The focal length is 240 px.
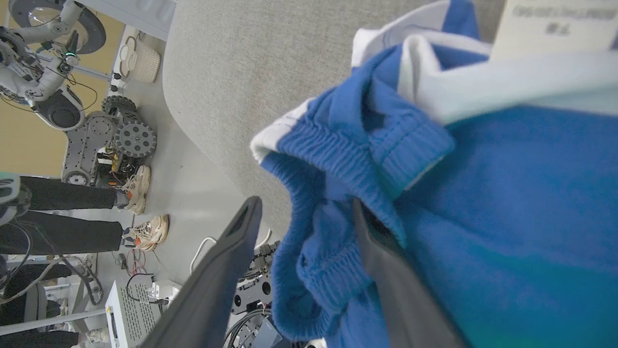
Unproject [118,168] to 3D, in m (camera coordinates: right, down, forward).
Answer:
(-1.192, -0.031, 1.460)

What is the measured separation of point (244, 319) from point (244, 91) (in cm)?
48.0

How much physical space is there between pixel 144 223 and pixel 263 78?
1318 mm

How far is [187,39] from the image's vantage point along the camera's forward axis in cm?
31.4

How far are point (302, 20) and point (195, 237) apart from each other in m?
1.075

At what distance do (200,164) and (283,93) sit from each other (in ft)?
3.345

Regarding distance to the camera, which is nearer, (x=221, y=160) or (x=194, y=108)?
(x=221, y=160)

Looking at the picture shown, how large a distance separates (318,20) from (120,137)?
1.589m

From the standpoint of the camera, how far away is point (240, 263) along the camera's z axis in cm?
8.1

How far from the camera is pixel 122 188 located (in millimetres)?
1403

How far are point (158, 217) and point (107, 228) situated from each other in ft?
0.689

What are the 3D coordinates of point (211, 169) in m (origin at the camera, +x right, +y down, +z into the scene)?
(-0.411, -0.014, 1.007)

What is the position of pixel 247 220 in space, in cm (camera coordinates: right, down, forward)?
(-2.3, 1.8, 9.1)

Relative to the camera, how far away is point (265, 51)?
184 millimetres

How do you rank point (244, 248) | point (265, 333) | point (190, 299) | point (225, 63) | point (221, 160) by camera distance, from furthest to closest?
point (265, 333) → point (221, 160) → point (225, 63) → point (244, 248) → point (190, 299)

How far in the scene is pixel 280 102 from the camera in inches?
7.03

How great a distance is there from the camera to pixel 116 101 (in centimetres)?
169.6

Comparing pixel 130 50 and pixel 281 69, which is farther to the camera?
pixel 130 50

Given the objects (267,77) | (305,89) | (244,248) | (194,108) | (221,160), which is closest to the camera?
(244,248)

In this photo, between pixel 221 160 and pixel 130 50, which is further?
pixel 130 50

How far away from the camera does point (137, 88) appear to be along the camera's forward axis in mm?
1849

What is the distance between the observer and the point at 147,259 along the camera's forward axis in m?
1.326

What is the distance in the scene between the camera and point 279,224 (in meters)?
0.204
